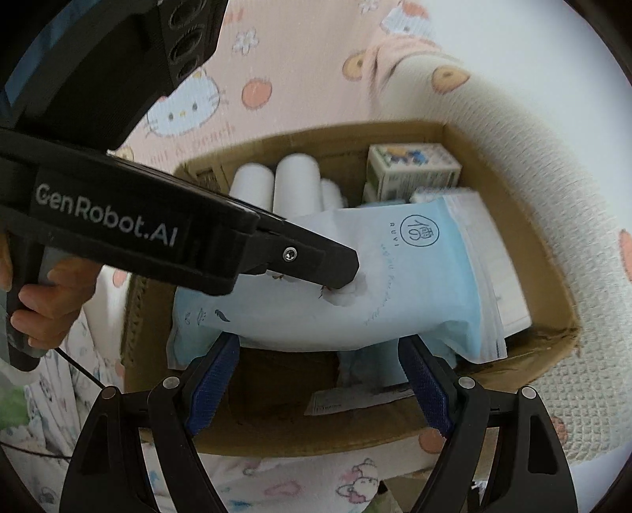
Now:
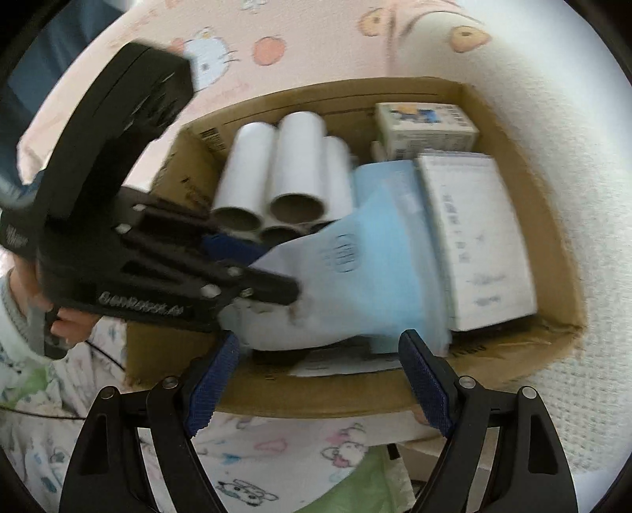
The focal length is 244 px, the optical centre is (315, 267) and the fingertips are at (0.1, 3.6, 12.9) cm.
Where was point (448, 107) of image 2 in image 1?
[434, 147]
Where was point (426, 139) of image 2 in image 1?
[415, 179]
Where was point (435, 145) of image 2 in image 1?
[424, 184]
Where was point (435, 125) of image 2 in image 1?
[423, 165]
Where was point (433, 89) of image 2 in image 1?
[419, 130]
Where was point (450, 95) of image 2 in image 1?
[434, 135]
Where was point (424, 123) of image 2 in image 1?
[413, 164]
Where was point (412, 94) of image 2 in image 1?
[400, 136]
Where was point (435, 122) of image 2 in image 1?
[422, 162]
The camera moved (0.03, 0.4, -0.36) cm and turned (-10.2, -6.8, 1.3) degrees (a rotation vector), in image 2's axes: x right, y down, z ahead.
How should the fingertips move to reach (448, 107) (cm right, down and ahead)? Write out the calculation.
Match in image 1: (434, 147)
Lens distortion: too large to triangulate
Depth ≈ 17.9 cm
Right of the camera ≈ 13.5 cm
Down from the camera ≈ -16.1 cm
Offset = (right, down, depth) - fingertips = (13.5, -16.1, 17.9) - (0.1, 3.6, 12.9) = (13.4, -19.7, 5.0) cm
If I closed now, would that point be between the fingertips? no
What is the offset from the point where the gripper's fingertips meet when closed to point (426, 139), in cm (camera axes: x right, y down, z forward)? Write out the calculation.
Match in image 1: (415, 179)
Lens distortion: too large to triangulate
Depth ≈ 18.1 cm
Right of the camera ≈ 9.9 cm
Down from the camera ≈ -11.5 cm
Offset = (right, down, depth) - fingertips = (9.9, -11.5, 18.1) - (0.1, 3.6, 12.9) = (9.8, -15.1, 5.2) cm
If I closed now, would that point be between the fingertips? no
